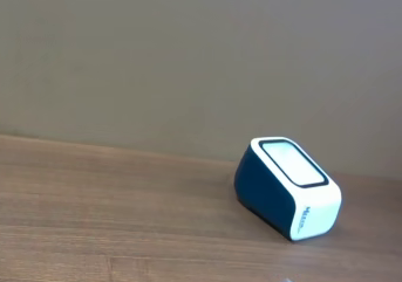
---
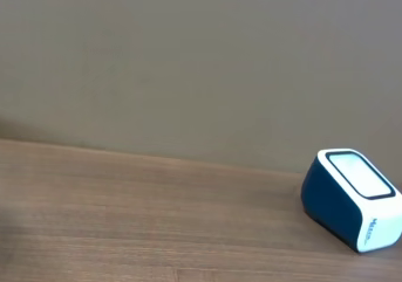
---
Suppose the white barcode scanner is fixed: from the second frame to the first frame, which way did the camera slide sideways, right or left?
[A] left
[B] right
[B]
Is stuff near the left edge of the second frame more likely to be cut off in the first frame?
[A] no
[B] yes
[B]
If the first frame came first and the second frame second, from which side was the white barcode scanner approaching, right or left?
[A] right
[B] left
[B]
